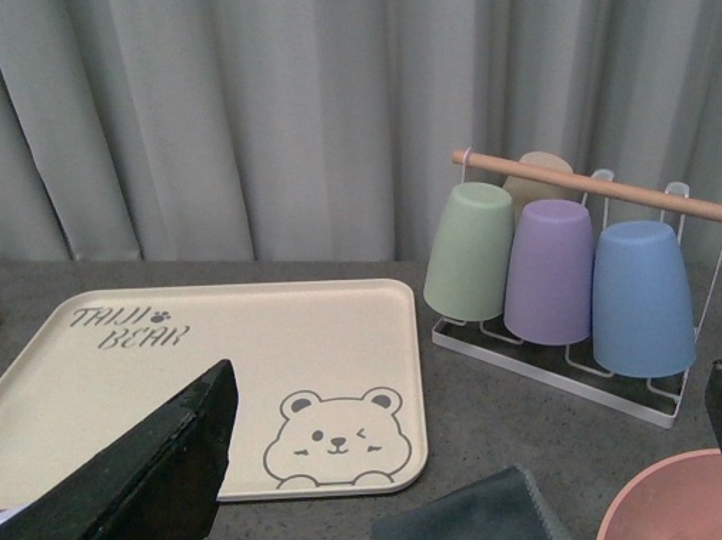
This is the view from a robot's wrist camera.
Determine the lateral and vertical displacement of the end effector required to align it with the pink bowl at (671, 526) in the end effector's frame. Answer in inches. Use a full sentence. The in-plane displacement from the gripper axis to the pink bowl at (671, 526) amounts to 5.7 in right and 9.6 in down.
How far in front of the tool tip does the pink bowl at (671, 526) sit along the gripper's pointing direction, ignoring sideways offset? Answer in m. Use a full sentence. Counting only the direction the gripper points, the pink bowl at (671, 526) is ahead of the jaw tips by 0.133 m.
